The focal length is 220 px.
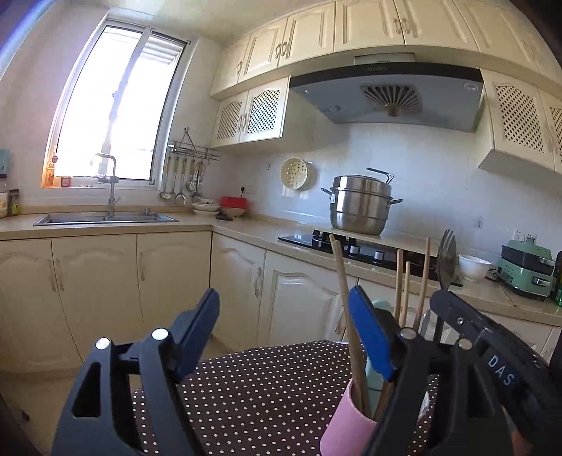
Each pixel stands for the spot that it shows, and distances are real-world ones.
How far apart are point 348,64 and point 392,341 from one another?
1266 millimetres

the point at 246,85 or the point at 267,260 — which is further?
the point at 246,85

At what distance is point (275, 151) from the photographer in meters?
1.516

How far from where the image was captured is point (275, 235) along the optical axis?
1060 millimetres

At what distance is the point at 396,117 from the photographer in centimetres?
96.0

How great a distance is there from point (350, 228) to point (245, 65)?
1337 mm

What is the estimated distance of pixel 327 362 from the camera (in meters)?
0.316

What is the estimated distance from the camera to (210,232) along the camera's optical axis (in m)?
1.141

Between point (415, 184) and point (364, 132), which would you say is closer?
point (415, 184)

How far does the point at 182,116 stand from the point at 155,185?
0.568m

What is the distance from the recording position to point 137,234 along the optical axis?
810 millimetres

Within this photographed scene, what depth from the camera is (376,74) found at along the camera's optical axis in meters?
0.622

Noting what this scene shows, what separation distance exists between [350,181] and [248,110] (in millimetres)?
953

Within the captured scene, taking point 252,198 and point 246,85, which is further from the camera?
point 252,198

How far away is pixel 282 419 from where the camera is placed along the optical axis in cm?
19.3

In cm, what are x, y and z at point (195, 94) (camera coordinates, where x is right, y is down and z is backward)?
(-69.9, -112.4, -136.0)

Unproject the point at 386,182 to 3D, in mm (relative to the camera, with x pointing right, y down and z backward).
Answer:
(507, -259, -955)

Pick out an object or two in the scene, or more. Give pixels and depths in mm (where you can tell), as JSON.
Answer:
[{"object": "pink cup", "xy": [346, 424]}, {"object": "grey range hood", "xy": [386, 95], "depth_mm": 786}, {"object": "bright window", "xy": [116, 109]}, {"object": "wall rack", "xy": [190, 147], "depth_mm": 1469}, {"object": "worktop", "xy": [267, 396], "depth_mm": 230}, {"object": "sink", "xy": [105, 218]}]
